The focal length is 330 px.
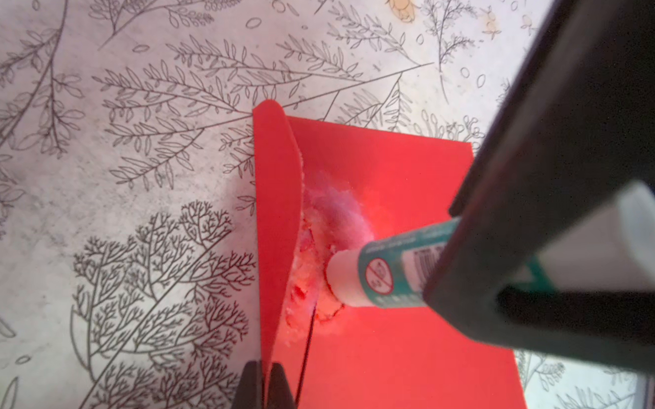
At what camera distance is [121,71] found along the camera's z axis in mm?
99

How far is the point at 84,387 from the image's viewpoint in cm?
7.8

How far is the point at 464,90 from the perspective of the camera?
0.599 ft

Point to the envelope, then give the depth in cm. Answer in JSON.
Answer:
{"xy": [400, 340], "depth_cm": 12.6}

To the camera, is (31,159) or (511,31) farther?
(511,31)

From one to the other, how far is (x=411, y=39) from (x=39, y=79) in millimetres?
161

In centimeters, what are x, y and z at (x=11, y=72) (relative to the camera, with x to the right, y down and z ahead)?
(-9.5, -3.7, 8.3)

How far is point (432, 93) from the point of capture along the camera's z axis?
171mm

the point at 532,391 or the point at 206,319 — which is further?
the point at 532,391

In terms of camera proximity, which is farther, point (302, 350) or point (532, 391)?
point (532, 391)

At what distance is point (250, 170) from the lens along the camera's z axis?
114 millimetres

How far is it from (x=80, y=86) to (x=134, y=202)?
40mm

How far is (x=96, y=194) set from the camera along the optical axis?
0.290 feet

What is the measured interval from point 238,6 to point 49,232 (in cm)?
10.4

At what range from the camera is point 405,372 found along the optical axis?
0.12m

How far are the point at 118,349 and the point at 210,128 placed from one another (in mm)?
69

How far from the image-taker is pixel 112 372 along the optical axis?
0.267 ft

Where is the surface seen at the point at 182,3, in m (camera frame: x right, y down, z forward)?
(-0.055, -0.072, 0.116)
